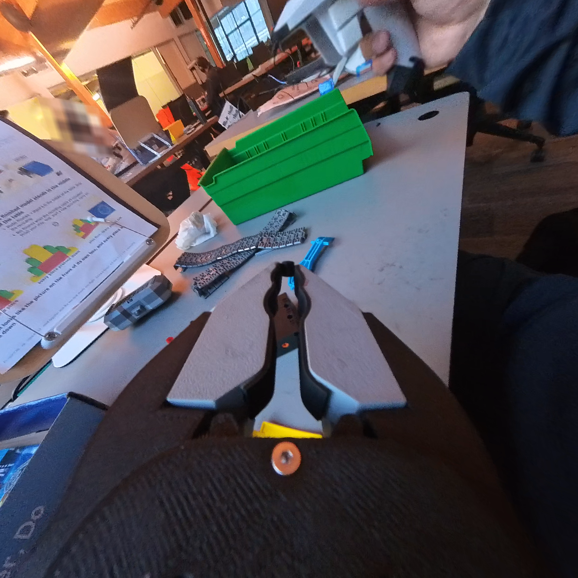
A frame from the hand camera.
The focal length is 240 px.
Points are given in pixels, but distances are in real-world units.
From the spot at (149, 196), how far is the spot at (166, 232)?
approx. 1855 millimeters
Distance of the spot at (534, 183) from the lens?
approx. 1094 millimeters
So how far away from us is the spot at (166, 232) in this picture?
approx. 461 millimeters
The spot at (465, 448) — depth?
approx. 55 millimeters
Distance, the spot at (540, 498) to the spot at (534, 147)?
approx. 1787 millimeters
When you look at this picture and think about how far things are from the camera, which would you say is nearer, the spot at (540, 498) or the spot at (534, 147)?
the spot at (540, 498)
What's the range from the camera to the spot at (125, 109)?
approx. 1620 millimeters
